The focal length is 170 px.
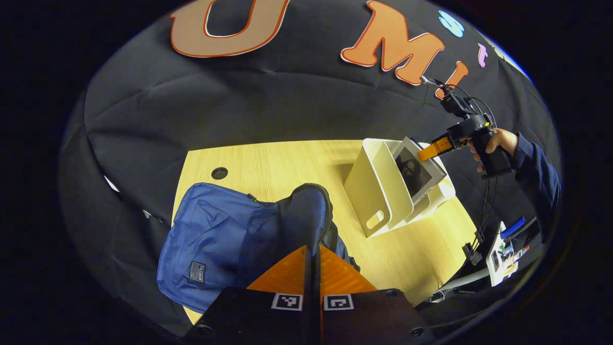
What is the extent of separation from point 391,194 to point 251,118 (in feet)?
1.662

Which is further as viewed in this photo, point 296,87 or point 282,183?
point 282,183

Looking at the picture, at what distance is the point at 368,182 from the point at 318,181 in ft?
0.588

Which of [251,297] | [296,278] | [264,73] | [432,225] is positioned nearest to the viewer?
[251,297]

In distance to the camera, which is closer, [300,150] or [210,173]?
[210,173]

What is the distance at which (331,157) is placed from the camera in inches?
25.50

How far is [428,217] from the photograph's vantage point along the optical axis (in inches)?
20.27

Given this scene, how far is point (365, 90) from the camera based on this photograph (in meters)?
0.479

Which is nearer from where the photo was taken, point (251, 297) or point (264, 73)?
point (251, 297)

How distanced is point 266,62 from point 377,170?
18.60 inches

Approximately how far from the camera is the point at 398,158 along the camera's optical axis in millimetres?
454

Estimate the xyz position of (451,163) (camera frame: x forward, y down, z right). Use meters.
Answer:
(0.941, -0.099, 1.107)

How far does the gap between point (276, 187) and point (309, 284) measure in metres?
0.442

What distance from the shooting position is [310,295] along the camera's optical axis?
0.067m

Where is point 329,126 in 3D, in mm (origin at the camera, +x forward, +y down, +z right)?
(620, -202, 87)

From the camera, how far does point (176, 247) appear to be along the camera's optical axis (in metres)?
0.219

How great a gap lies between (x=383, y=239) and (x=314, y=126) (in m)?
0.502

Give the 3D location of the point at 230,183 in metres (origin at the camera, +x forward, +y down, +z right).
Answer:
(0.491, 0.037, -0.238)

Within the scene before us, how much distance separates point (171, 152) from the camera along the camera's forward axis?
472 mm

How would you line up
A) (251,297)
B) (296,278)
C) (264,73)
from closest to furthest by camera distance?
(251,297), (296,278), (264,73)

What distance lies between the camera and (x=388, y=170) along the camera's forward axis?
0.449 m

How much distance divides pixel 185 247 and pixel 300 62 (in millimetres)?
539

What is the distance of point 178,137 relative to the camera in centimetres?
45.0
